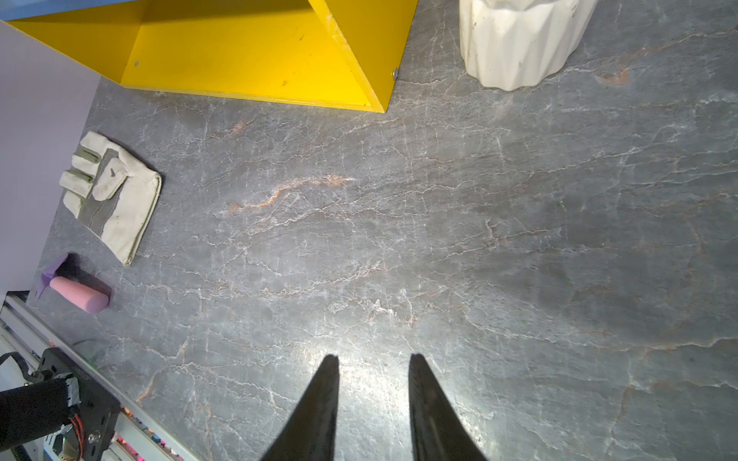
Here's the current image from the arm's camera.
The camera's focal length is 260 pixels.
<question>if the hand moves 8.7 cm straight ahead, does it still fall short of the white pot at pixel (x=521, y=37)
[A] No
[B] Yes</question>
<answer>B</answer>
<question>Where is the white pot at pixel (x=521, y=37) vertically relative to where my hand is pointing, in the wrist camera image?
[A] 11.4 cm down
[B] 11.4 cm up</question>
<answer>B</answer>
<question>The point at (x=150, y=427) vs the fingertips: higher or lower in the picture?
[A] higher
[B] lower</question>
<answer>B</answer>
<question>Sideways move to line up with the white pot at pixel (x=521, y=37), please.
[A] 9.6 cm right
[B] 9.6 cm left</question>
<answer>A</answer>
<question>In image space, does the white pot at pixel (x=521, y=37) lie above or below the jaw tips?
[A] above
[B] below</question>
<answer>A</answer>
